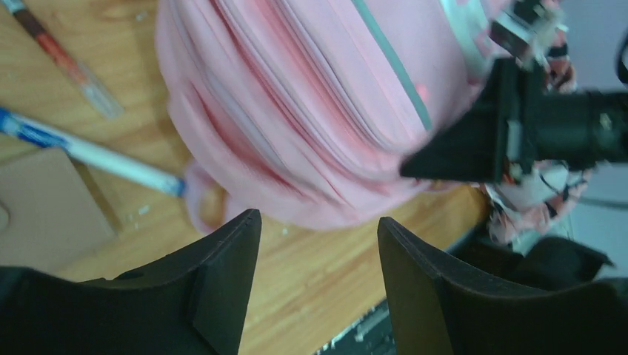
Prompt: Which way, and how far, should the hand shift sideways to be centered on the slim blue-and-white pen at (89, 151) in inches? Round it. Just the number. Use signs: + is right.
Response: -6

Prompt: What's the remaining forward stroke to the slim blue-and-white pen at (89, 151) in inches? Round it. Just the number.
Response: 3

